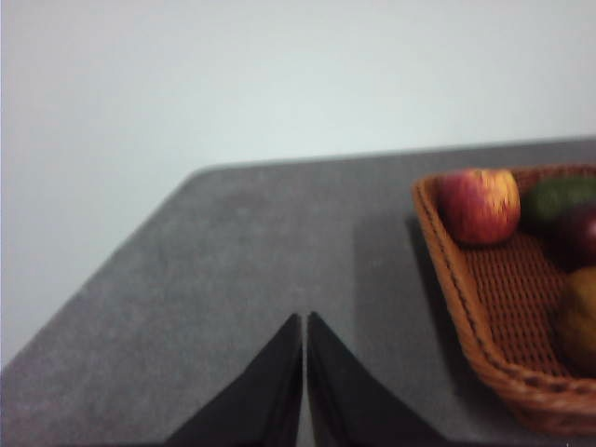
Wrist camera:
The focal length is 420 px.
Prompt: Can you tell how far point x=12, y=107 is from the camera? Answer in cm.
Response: About 72.5 centimetres

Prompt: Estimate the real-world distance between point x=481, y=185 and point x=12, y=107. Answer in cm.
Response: About 76.3 centimetres

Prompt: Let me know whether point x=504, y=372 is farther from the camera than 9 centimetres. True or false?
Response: True

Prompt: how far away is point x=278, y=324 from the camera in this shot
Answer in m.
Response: About 0.346 metres

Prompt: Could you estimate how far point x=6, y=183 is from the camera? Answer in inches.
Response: About 30.7 inches

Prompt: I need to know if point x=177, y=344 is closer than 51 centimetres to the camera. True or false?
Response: True

